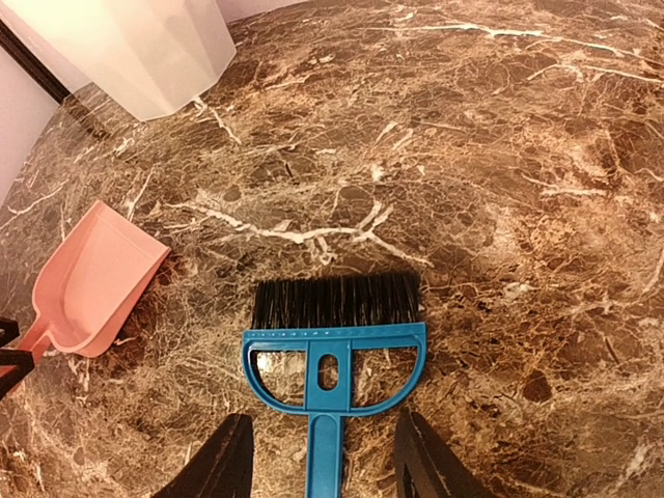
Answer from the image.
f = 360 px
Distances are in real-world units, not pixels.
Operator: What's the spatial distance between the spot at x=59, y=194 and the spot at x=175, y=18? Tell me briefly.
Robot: Looks like 11.4 in.
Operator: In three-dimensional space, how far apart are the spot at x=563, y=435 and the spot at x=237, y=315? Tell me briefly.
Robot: My estimate is 8.1 in.
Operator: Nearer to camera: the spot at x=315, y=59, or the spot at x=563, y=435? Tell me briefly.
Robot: The closer one is the spot at x=563, y=435.
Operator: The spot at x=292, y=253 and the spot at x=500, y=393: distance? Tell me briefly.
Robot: approx 6.0 in
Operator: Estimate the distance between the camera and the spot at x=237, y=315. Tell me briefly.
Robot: About 8.8 in.
